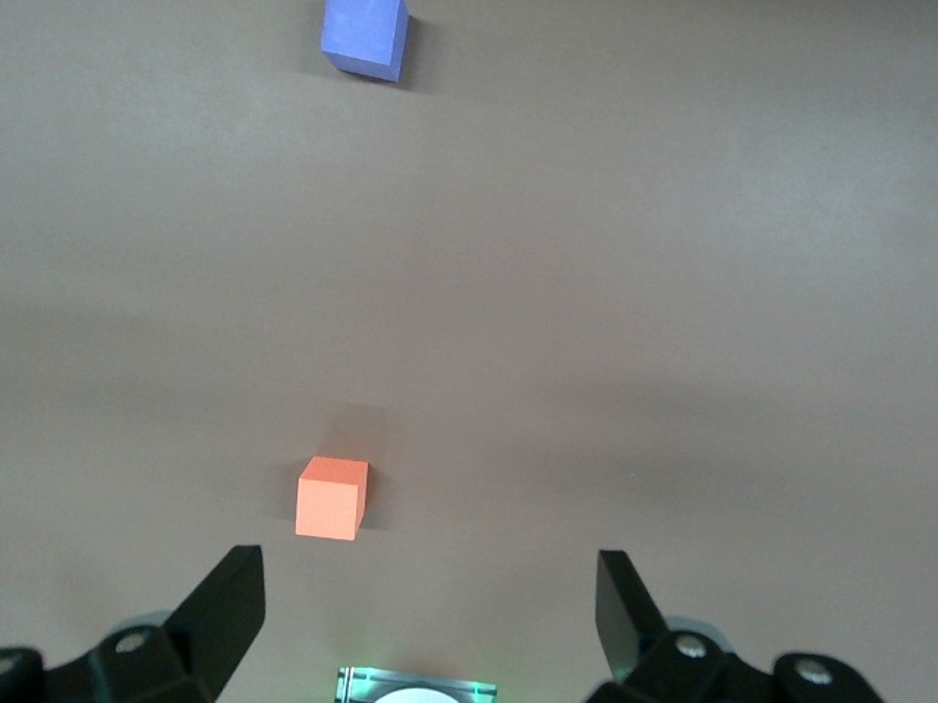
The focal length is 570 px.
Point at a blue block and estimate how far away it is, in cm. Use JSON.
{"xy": [362, 30], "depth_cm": 46.5}
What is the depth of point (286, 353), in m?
0.593
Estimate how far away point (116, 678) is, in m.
0.096
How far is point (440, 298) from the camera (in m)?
0.582
